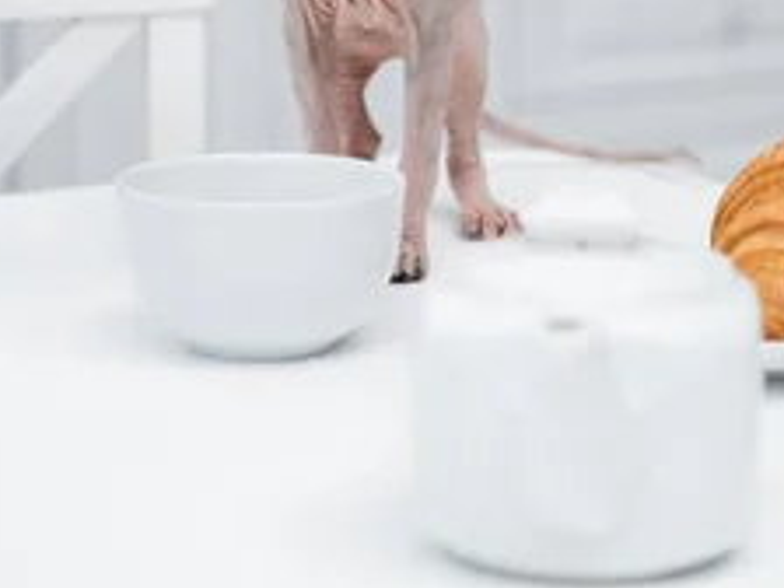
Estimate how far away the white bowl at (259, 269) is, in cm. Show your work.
Edges: (126, 246), (396, 246)
Physical span ≈ 9.7 cm
Span in the image = 396 - 126 = 270 px
Focal length ≈ 2870 px
Distance = focal length · physical span / span in the image = 2870 · 9.7 / 270 = 103.1 cm
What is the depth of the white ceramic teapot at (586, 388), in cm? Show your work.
Edges: (412, 403), (762, 403)
Physical span ≈ 9.4 cm
Span in the image = 762 - 412 = 350 px
Distance = focal length · physical span / span in the image = 2870 · 9.4 / 350 = 77.1 cm
